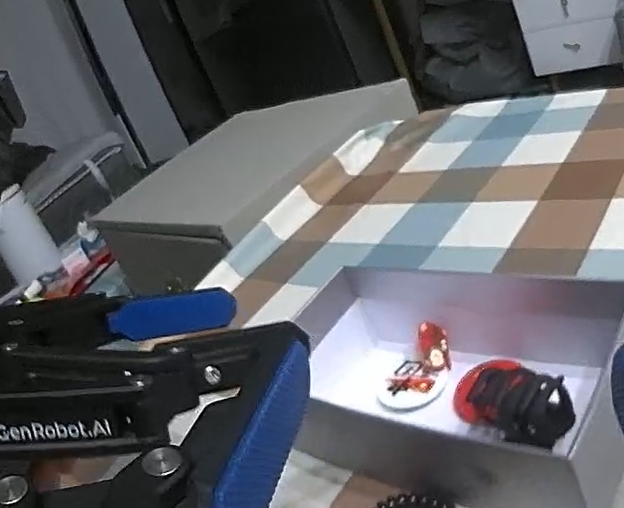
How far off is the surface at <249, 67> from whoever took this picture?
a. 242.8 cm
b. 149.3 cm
a
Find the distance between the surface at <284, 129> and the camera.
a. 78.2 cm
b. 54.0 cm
a
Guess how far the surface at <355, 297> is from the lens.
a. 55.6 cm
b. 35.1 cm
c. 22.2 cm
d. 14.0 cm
b
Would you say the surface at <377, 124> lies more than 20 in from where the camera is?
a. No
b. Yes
b
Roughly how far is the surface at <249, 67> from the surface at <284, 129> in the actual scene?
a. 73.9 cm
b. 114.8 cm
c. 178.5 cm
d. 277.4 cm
c
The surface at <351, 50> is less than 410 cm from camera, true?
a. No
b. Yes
b
